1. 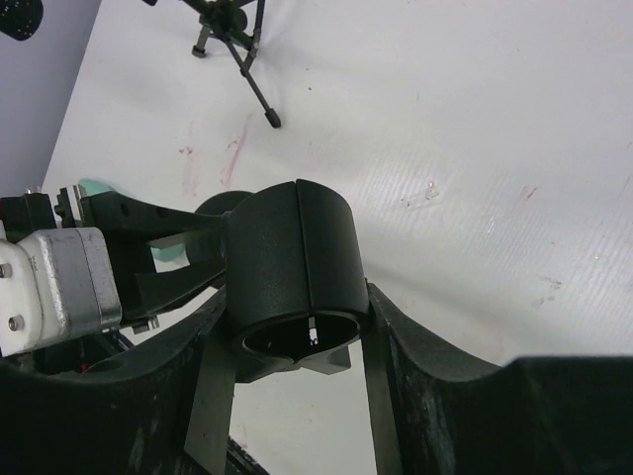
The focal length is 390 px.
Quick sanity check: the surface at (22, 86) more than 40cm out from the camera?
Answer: yes
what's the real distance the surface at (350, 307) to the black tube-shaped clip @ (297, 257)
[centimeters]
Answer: 1.9
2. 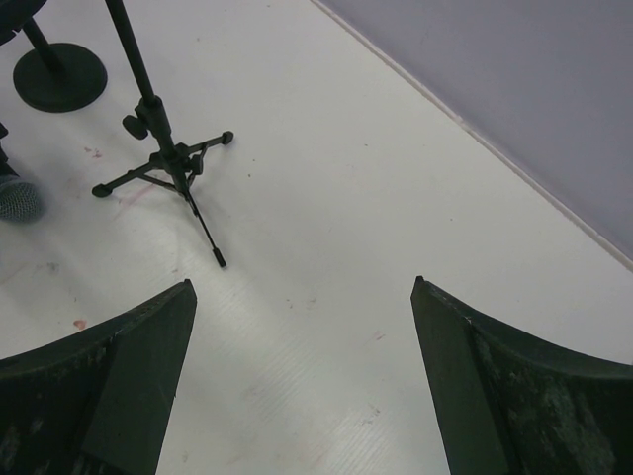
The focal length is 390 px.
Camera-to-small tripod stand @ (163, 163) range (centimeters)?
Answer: 39.6
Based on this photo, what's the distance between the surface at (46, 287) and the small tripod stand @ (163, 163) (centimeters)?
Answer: 18.5
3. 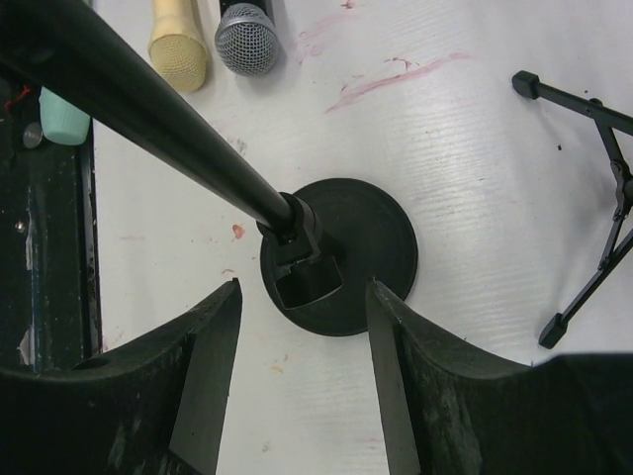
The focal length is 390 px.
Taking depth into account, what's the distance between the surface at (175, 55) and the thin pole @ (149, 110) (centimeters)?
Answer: 30.7
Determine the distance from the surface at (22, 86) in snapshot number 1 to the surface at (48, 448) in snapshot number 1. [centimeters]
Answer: 80.1
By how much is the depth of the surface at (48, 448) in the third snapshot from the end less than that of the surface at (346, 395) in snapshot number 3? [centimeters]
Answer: 24.0
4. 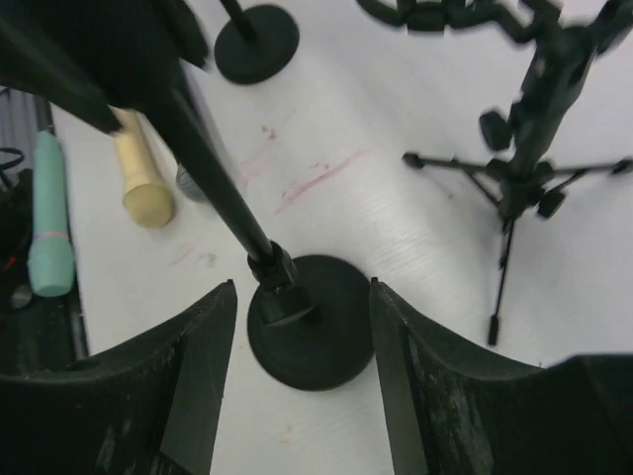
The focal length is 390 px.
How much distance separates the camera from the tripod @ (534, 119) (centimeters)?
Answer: 17.9
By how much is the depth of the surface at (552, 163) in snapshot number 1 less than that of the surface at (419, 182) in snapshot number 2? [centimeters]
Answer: 20.2
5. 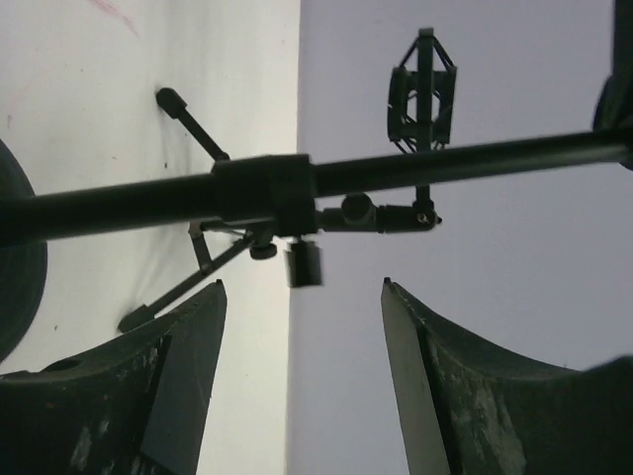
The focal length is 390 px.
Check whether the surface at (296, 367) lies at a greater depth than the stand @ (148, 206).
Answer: yes
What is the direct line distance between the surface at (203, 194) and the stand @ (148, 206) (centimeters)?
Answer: 1.5
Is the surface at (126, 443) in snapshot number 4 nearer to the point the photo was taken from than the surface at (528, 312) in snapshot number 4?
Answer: yes
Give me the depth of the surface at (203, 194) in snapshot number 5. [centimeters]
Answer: 10.6
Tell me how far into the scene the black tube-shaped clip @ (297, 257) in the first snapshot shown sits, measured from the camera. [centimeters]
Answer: 9.8
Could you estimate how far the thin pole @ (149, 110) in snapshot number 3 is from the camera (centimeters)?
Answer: 6.3
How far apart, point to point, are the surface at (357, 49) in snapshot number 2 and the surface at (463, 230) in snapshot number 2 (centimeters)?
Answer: 33.1
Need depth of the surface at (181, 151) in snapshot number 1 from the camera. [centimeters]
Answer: 52.4
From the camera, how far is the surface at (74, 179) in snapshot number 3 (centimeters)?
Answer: 40.4
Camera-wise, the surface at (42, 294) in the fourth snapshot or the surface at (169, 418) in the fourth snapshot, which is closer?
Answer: surface at (169, 418) in the fourth snapshot
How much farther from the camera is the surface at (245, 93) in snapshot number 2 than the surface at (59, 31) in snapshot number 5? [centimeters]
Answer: 33.1
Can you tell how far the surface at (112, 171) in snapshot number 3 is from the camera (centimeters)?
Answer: 38.6
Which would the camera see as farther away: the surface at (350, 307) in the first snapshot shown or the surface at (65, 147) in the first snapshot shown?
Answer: surface at (65, 147) in the first snapshot shown
